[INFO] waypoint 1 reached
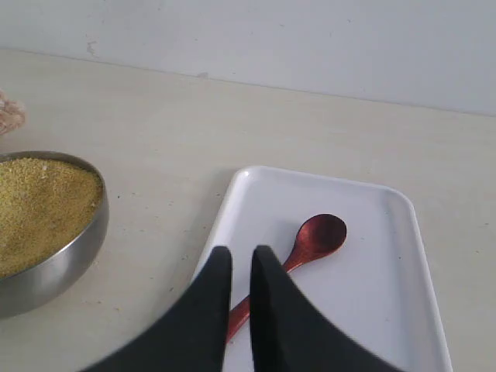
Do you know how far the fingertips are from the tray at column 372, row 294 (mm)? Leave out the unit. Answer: 247
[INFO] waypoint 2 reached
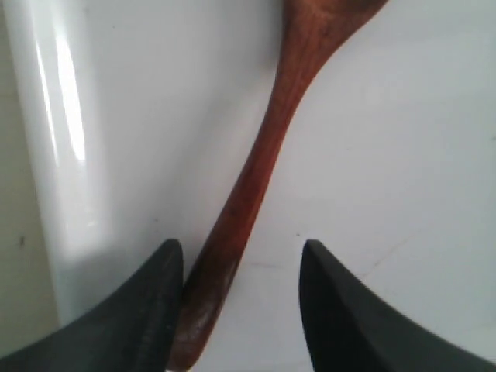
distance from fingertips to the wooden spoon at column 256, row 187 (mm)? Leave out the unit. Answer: 27
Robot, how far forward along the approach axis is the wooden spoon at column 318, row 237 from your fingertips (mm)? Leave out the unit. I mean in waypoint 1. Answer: 212
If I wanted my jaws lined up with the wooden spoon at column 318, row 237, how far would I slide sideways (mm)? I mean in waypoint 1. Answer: 70 right
